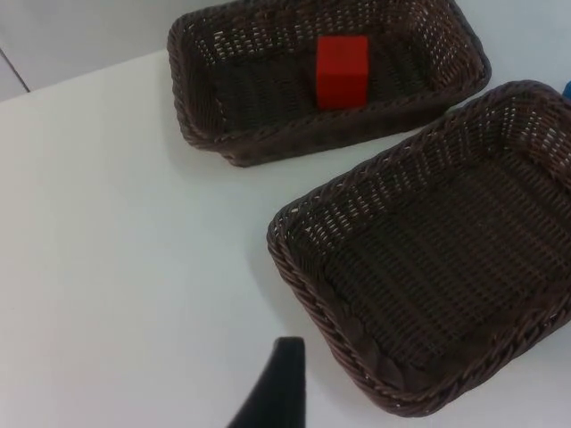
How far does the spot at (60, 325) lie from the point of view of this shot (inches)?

19.1 inches

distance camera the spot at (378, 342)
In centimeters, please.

43.7 centimeters

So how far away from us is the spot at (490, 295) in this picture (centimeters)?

45.0 centimeters

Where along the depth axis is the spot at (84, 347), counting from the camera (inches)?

18.6 inches

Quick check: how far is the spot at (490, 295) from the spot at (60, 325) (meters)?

0.368 meters

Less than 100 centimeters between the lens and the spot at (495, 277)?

yes

